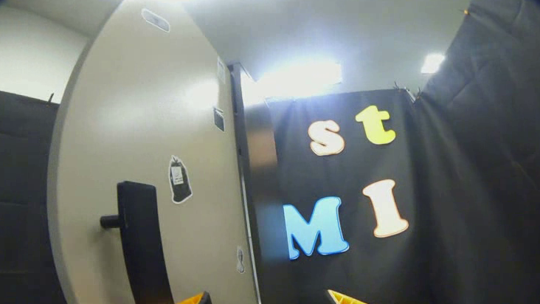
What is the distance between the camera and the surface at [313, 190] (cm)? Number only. 105.6
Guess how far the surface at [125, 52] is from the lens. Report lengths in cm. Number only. 17.9
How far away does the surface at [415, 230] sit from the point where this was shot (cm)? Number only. 82.4
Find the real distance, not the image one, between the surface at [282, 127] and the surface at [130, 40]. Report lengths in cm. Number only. 118.9
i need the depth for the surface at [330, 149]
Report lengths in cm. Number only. 118.0
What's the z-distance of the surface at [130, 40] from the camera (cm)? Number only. 18.9
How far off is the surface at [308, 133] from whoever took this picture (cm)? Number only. 128.2
